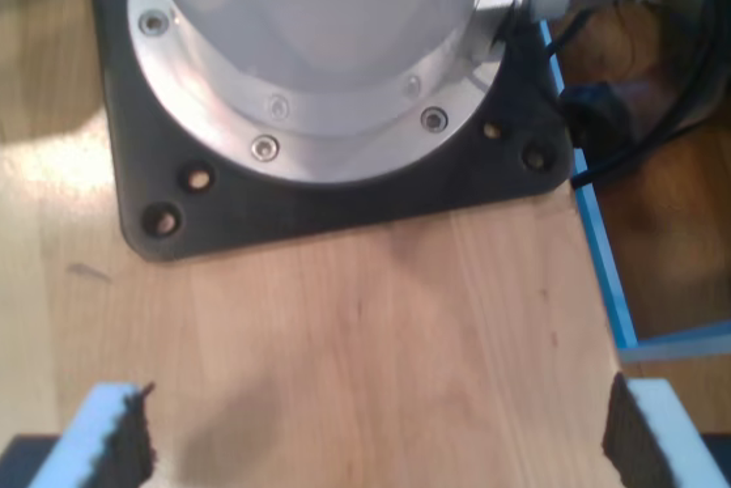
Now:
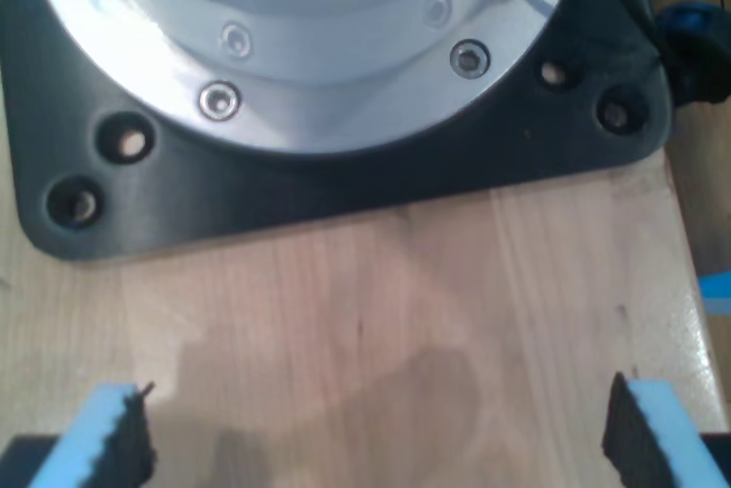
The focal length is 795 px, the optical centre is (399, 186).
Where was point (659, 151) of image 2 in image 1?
[565, 183]
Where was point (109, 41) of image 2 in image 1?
[189, 108]
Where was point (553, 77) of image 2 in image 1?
[492, 133]
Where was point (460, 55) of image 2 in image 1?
[428, 117]
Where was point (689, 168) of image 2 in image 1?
[636, 245]
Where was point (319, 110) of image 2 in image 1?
[332, 153]
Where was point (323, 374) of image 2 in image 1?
[334, 341]
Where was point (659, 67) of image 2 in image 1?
[564, 127]
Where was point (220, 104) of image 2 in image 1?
[264, 150]
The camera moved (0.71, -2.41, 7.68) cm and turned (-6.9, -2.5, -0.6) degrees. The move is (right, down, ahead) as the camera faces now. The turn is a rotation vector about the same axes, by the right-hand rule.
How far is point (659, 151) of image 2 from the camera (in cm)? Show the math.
Same point in image 1: (565, 183)
Lens distortion: small
Without the rotation = (565, 183) rotated by (6.9, 2.5, 0.6) degrees = (604, 88)
Disparity in y = 88 − 151 = -63 px
Pixels from centre = 88 − 186 = -98 px
Depth = (focal length × move down − pixels from centre × move ahead) ÷ disparity = (795 × (-2.41) − (-98) × 7.68) ÷ (-63) = (-1915.95 − (-752.64)) ÷ (-63) = -1163.31 ÷ (-63) = 18.5 cm
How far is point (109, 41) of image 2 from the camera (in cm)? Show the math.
Same point in image 1: (189, 108)
Lens distortion: small
Without the rotation = (189, 108) rotated by (6.9, 2.5, 0.6) degrees = (223, 9)
Disparity in x = 223 − 109 = 114 px
Pixels from centre = 223 − 399 = -176 px
Depth = (focal length × move right − pixels from centre × move ahead) ÷ disparity = (795 × 0.71 − (-176) × 7.68) ÷ 114 = (564.45 − (-1351.68)) ÷ 114 = 1916.13 ÷ 114 = 16.8 cm
